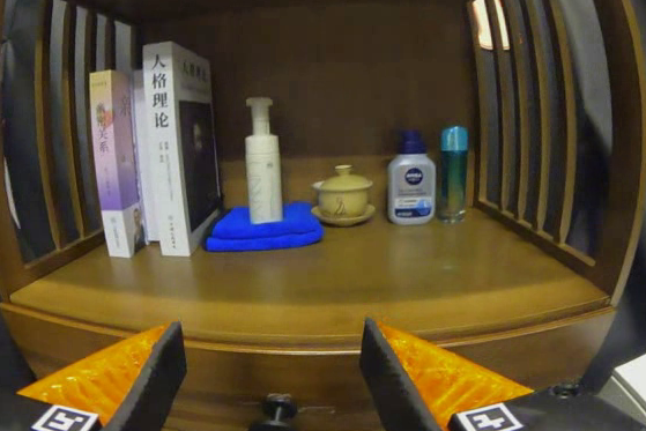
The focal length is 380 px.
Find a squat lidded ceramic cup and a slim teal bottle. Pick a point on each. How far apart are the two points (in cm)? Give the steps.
Squat lidded ceramic cup: pixel (343, 195), depth ≈ 45.6 cm
Slim teal bottle: pixel (453, 170), depth ≈ 43.9 cm
Offset in the image plane ≈ 14.4 cm
Depth offset = 45.6 - 43.9 = 1.7 cm
Straight-line distance = √(offset in the image plane² + depth offset²) = √(14.4² + 1.7²) = 14.5 cm
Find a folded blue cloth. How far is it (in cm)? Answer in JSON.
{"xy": [268, 235], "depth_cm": 40.7}
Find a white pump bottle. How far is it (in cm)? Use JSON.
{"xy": [262, 170], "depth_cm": 45.5}
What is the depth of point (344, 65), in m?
0.522
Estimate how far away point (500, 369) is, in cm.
20.8
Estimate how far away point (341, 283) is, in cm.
30.9
